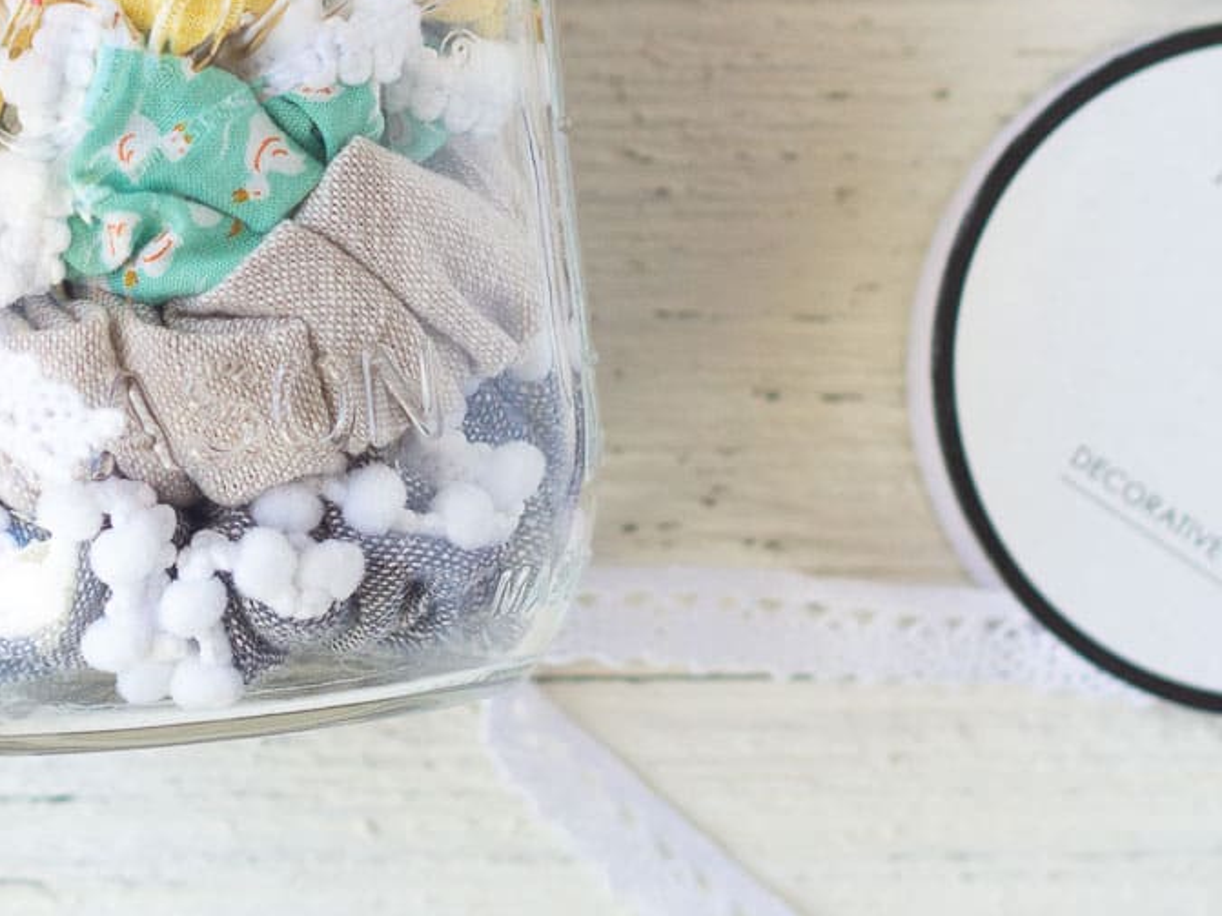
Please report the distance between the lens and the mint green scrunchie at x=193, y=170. 0.318m
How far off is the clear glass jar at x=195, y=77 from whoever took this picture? 0.318m
